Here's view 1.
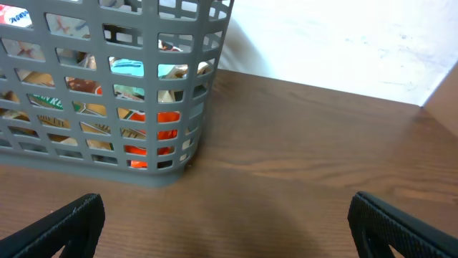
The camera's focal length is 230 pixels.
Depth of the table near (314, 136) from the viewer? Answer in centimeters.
44.0
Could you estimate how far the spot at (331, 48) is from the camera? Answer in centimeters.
57.6
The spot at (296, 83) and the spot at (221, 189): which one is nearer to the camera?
spot at (221, 189)
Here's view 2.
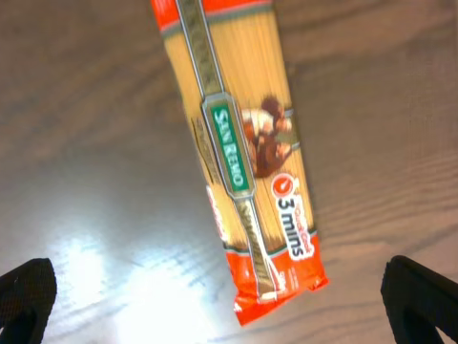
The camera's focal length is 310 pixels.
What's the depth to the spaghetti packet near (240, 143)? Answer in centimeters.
22.9
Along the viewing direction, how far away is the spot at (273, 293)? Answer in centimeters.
26.8
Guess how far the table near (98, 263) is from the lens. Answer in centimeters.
27.3
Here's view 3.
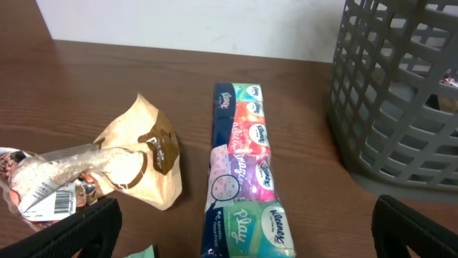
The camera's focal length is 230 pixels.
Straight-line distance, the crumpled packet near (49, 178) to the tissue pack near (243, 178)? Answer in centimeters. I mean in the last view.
18.9
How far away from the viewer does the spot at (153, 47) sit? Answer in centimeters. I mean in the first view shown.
16.0
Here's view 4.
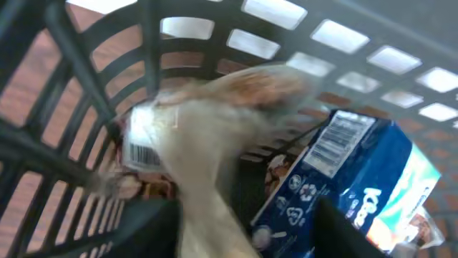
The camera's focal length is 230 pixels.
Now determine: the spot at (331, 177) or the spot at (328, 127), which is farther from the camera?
spot at (328, 127)
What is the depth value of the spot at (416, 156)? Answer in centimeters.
14.2
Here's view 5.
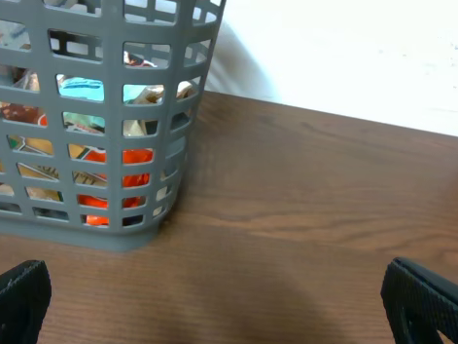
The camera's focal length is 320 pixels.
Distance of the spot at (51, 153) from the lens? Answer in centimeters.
21.0
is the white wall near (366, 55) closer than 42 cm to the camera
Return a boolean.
false
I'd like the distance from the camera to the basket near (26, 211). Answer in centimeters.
24.1
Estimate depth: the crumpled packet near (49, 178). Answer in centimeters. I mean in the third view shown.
22.5
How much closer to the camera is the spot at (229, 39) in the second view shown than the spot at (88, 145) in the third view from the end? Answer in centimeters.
4.2
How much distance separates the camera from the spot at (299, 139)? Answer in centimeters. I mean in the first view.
42.5
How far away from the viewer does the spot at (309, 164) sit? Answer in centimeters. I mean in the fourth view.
16.6
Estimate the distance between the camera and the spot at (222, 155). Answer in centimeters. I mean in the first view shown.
35.8
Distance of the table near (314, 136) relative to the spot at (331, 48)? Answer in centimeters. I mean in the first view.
27.1
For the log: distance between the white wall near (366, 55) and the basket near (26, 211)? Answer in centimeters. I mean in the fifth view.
58.1
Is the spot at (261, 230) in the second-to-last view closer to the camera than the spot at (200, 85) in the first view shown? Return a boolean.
true
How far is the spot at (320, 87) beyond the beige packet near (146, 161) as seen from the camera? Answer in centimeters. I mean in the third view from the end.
23.0
